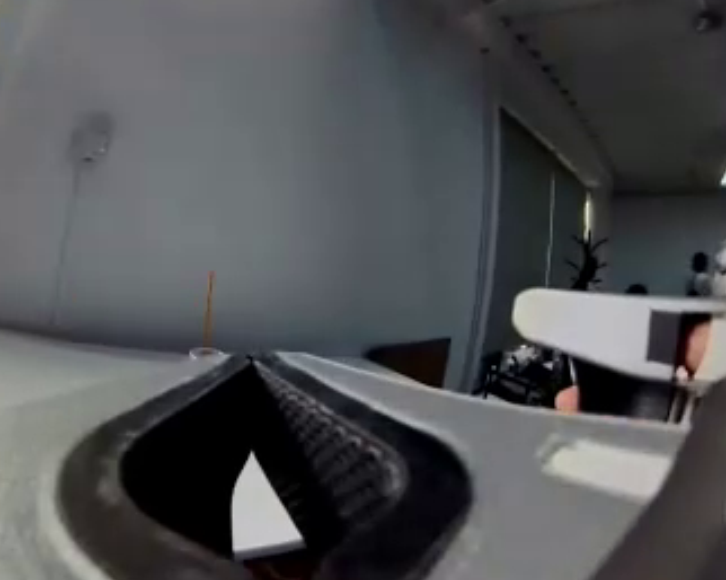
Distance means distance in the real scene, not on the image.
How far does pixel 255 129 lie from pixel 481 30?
160.0 centimetres

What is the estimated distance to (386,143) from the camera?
1303 millimetres

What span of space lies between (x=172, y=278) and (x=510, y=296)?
2.580 meters

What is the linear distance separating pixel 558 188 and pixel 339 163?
3.219 metres

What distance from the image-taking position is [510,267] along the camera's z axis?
107.22 inches

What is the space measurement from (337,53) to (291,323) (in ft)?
3.242

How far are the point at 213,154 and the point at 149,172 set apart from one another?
7.54 inches

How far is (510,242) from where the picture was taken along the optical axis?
2682mm

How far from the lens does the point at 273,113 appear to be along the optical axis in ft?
3.076

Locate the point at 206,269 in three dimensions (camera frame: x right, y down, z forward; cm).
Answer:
(-43.0, -4.3, 88.7)

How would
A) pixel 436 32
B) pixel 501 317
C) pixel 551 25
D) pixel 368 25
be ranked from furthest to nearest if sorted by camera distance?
pixel 501 317
pixel 551 25
pixel 436 32
pixel 368 25

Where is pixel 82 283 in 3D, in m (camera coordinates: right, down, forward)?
(-0.674, 0.023, 0.663)

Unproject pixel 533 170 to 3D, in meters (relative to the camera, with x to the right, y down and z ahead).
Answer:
(1.559, -0.967, 2.937)

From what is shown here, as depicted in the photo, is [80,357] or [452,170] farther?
[452,170]

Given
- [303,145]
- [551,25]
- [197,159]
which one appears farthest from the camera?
[551,25]

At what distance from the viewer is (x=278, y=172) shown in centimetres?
98.9

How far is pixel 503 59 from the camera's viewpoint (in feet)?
6.287

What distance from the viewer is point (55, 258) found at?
0.605m

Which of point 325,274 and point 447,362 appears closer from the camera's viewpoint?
point 325,274

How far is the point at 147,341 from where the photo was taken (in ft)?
2.649

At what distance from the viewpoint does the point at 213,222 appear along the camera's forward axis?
0.874 meters

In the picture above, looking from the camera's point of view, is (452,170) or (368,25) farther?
(452,170)

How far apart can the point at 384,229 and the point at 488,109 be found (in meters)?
1.191
